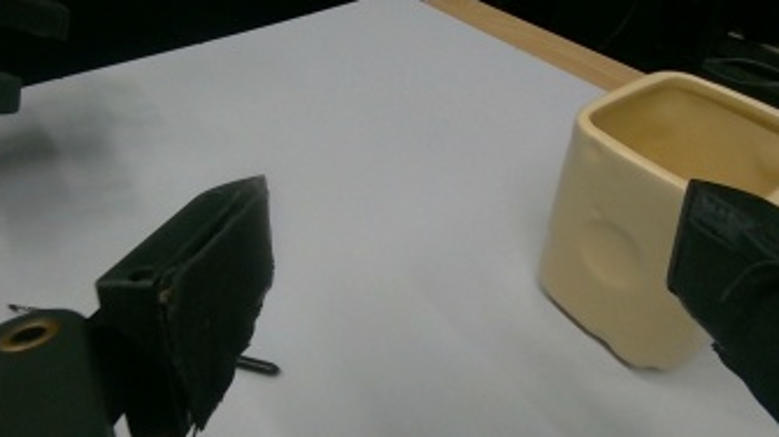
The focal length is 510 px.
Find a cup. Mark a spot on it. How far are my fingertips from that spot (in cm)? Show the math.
Where the fingertips would meet: pixel (460, 212), depth: about 11.2 cm
Cup: pixel (673, 131), depth: about 25.4 cm
Ahead = object depth - fingertip depth = 25.4 - 11.2 = 14.2 cm
Right of the fingertips: about 11.9 cm
Down from the fingertips: about -3.3 cm
Straight-line distance = sqrt(ahead^2 + right^2 + down^2) = sqrt(14.2^2 + 11.9^2 + (-3.3)^2) = 18.8 cm
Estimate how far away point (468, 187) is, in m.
0.345
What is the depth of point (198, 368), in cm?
7.0
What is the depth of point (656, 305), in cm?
20.9
